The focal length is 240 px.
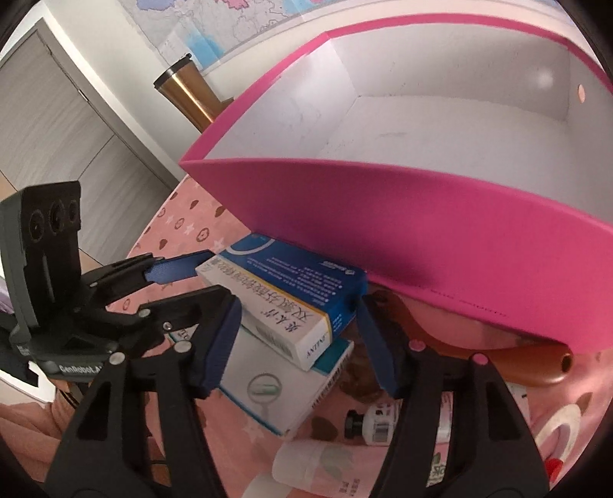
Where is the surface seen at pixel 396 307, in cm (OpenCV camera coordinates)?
(5.7, 3.8, 12.3)

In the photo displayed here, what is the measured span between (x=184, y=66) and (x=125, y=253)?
4.172 feet

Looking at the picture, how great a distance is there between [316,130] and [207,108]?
0.25m

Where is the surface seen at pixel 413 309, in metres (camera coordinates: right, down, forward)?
(0.067, 0.040, 0.121)

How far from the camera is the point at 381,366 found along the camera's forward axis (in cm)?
7.6

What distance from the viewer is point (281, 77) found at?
0.580ft

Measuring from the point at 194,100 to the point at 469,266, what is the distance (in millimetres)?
438

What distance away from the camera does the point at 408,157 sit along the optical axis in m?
0.18

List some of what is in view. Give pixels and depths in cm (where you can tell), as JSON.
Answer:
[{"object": "tape roll", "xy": [567, 429]}, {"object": "white-and-teal box", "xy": [276, 387], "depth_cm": 10.4}, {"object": "open pink box", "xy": [422, 230], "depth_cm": 6.2}, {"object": "copper tumbler", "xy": [192, 96], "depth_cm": 32.3}, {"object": "small bottle", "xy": [372, 421], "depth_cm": 8.3}, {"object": "wooden brush handle", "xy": [536, 356]}]

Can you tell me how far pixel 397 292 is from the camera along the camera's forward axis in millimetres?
128

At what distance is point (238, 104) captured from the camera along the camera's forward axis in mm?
157

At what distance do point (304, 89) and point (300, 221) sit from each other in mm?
167

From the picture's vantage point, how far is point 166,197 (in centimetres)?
124.9

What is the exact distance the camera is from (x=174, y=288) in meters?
0.24

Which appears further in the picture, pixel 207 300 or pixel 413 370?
pixel 207 300

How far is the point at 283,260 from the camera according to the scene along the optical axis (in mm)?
151

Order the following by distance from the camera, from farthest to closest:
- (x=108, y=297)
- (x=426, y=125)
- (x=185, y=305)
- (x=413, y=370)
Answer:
(x=426, y=125), (x=108, y=297), (x=185, y=305), (x=413, y=370)

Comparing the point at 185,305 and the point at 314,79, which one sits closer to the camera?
the point at 185,305
